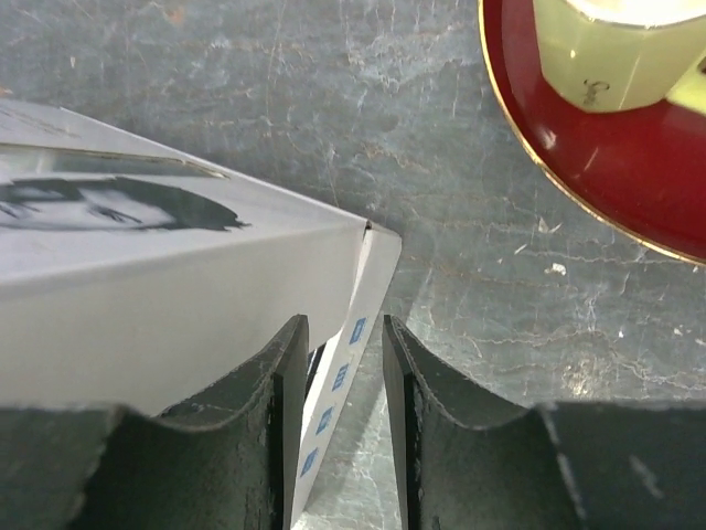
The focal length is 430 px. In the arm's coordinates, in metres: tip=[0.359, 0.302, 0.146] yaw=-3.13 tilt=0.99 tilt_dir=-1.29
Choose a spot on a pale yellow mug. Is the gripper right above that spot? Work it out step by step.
Pale yellow mug: at (613, 55)
Going straight down, the gripper lands at: (427, 311)
Gap right in the image ≈ 0.090 m
Gap up in the image ≈ 0.093 m
Image right, in the arm's axes = (cos(yaw), sin(yaw)) = (cos(-3.13), sin(-3.13)) = (-1.000, -0.012)
Image up, in the arm's axes = (-sin(yaw), cos(yaw)) = (0.012, -1.000)
Move = gap right × image right + gap up × image up = 0.090 × (-1.000, -0.012) + 0.093 × (0.012, -1.000) = (-0.089, -0.094) m
Goal = tip + move = (0.359, 0.302) + (-0.089, -0.094) = (0.270, 0.208) m
Length of the move = √((-0.089)² + (-0.094)²) = 0.129 m
Lined up (within 0.02 m)? 0.129 ≥ 0.02, so no
